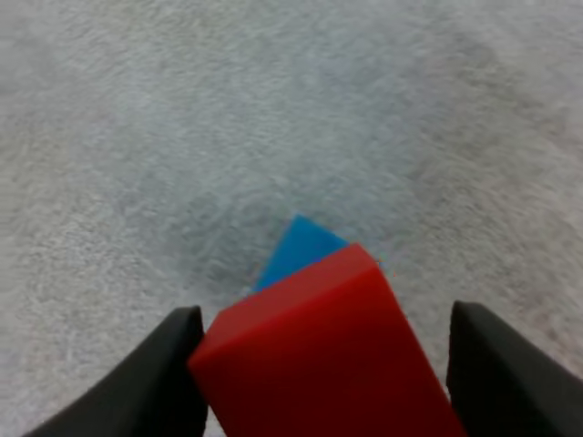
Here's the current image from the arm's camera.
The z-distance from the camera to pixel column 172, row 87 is twenty-seven centimetres.
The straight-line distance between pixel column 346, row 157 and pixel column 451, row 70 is seven centimetres.
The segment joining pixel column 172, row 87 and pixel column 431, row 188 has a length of thirteen centimetres.
